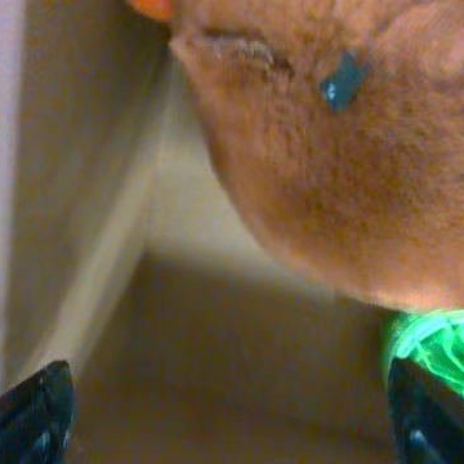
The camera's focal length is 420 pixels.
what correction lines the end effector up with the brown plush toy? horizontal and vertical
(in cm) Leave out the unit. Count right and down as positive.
4.0, -4.7
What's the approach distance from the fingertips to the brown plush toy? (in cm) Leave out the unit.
0.5
